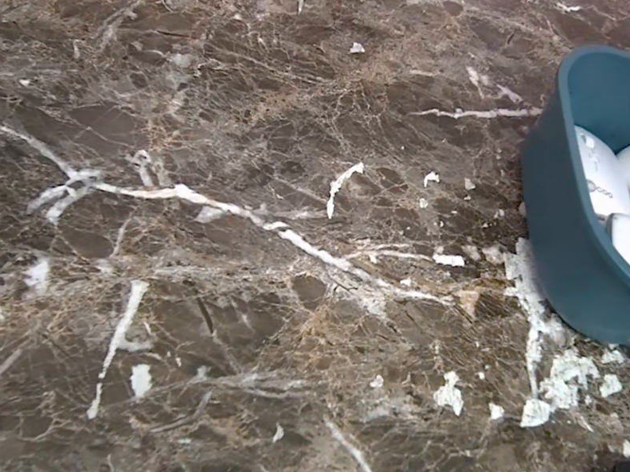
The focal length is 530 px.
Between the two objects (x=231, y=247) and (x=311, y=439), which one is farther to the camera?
(x=231, y=247)

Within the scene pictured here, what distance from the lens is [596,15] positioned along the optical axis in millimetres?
442

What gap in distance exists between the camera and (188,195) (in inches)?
10.65

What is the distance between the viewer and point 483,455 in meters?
0.232

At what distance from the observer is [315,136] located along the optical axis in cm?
30.6

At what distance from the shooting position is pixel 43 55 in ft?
0.970

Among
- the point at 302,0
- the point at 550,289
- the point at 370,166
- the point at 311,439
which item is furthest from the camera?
the point at 302,0

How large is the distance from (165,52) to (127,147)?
67 mm

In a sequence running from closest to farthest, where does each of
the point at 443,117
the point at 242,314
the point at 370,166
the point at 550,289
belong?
the point at 242,314 → the point at 550,289 → the point at 370,166 → the point at 443,117

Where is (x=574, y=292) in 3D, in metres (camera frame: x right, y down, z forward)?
(0.130, 0.026, 0.251)

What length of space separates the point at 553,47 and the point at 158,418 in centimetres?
37.0

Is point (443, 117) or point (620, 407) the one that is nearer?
point (620, 407)

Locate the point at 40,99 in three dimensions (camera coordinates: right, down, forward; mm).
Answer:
(-132, -62, 282)

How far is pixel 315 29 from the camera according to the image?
352 mm

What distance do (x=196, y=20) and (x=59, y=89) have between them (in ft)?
0.292

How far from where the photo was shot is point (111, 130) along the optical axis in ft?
0.921

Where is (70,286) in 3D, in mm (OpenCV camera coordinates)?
(-100, 20, 238)

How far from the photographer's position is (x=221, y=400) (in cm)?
22.5

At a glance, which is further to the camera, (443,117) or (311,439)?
(443,117)

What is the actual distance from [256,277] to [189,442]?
0.073 meters

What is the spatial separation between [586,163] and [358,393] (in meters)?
0.185

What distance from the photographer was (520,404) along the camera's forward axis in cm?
24.8

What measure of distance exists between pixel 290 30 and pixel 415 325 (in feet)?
0.640
